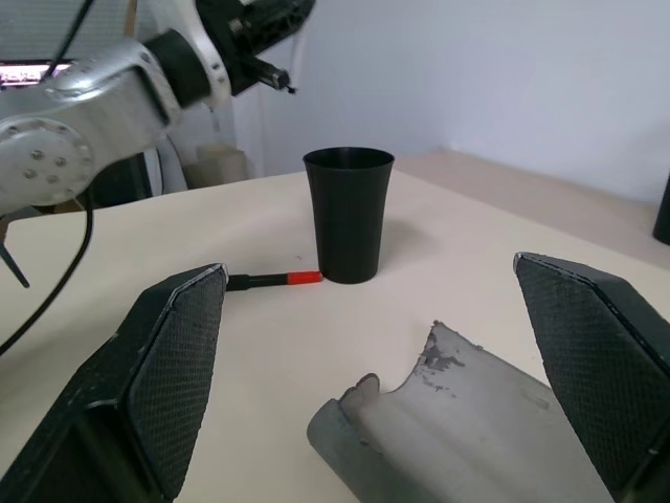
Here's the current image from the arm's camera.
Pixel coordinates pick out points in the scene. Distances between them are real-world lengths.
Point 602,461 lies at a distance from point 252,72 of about 28.6cm.
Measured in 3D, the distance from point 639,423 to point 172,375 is 7.3cm.
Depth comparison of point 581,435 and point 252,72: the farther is point 252,72.
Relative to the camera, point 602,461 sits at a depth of 6.9cm.
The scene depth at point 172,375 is 6.8cm.
